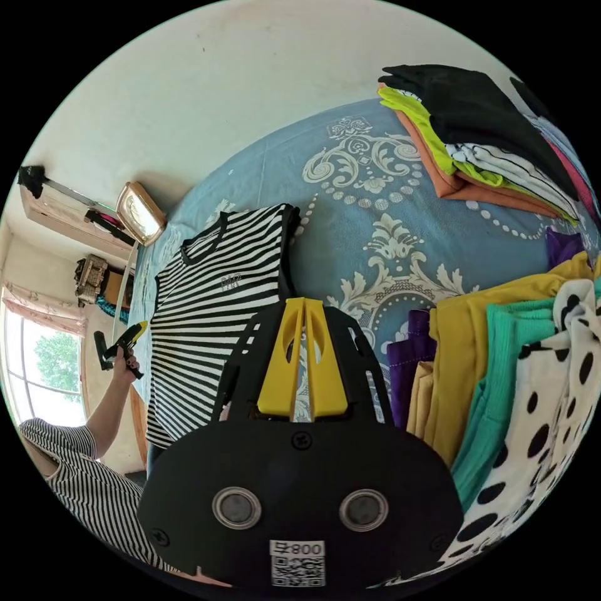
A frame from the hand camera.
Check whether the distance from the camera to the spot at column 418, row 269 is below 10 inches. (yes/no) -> yes
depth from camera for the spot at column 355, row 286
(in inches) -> 9 inches
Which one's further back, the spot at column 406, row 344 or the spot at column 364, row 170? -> the spot at column 364, row 170
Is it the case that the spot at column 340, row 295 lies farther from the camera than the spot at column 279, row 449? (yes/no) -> yes
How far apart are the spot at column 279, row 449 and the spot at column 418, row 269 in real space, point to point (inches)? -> 9 inches
